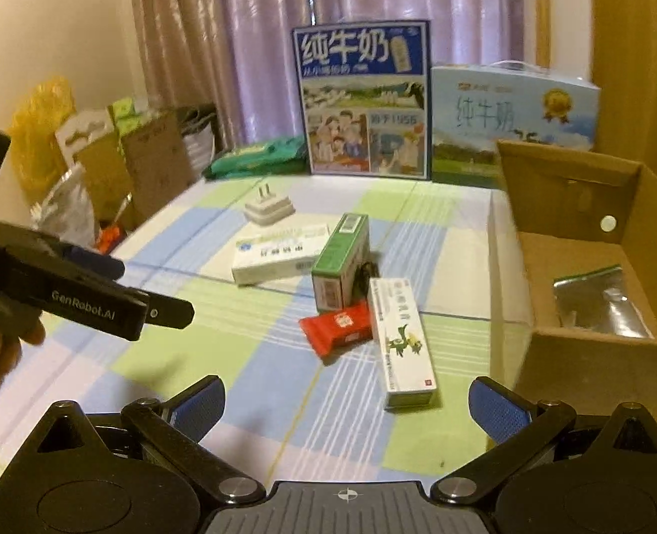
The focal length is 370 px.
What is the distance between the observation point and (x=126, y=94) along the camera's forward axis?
1679 millimetres

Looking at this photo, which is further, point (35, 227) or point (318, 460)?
point (35, 227)

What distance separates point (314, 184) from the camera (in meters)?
0.652

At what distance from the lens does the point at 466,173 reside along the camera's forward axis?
1.910 feet

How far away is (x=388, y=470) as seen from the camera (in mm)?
235

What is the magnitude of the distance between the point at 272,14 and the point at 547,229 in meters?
1.459

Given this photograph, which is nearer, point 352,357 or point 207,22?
point 352,357

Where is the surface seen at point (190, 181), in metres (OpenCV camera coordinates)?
(-0.595, -0.370, 1.513)

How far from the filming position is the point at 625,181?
0.360 m

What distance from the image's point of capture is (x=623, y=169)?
0.354 metres

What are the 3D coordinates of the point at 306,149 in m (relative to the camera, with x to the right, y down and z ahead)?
(-0.042, -0.215, 0.666)

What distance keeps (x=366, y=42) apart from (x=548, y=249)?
1.337ft

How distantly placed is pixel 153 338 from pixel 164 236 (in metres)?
0.239

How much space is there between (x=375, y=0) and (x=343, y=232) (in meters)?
1.326

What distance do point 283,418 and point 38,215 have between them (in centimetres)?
115.9

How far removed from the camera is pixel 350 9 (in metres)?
1.248

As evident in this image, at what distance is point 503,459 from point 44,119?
1.720 metres

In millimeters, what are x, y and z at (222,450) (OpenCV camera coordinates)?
(-84, 142, 260)

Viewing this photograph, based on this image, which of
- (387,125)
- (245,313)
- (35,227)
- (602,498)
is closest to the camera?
(602,498)

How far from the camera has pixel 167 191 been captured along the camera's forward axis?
135.2 centimetres

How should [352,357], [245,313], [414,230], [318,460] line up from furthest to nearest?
[414,230] → [245,313] → [352,357] → [318,460]

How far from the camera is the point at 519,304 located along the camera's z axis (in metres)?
0.197

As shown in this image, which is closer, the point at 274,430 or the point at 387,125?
the point at 274,430
